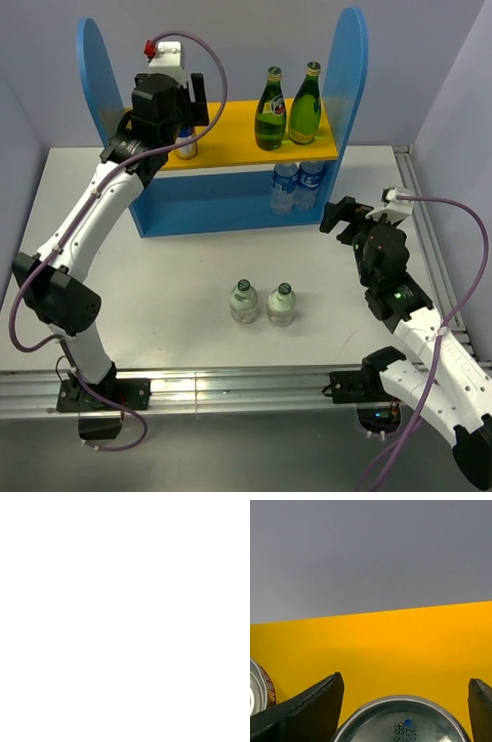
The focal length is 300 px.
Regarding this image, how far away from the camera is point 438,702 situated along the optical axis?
0.775 ft

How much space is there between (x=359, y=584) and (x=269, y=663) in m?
0.239

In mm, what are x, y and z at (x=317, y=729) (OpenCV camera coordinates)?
(-20, 41, 114)

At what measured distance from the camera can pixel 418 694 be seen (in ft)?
0.790

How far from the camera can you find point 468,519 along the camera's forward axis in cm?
37.7

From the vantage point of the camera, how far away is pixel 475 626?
27.3cm

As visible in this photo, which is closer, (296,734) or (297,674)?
(296,734)

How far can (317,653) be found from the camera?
0.268 m

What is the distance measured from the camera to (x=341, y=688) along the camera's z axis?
0.493 ft

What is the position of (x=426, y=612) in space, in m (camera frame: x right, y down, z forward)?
(0.052, -0.008, 0.285)

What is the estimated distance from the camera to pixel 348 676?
0.835ft

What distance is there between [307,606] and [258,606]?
0.075 metres

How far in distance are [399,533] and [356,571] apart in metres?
0.090

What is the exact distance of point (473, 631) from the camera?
10.66 inches

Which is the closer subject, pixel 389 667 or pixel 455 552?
pixel 389 667

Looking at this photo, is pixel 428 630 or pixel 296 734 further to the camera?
pixel 428 630

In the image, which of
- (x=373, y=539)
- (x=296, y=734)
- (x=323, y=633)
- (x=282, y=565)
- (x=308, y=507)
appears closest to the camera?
(x=296, y=734)

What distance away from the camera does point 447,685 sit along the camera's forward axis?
24.4cm

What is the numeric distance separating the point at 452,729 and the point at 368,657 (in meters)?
0.164

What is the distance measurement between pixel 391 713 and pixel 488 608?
210 millimetres

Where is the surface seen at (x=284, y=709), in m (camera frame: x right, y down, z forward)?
(-0.028, 0.029, 0.101)

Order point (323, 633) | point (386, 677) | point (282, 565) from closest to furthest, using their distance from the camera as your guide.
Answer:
point (386, 677) < point (323, 633) < point (282, 565)

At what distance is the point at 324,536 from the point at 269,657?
193mm
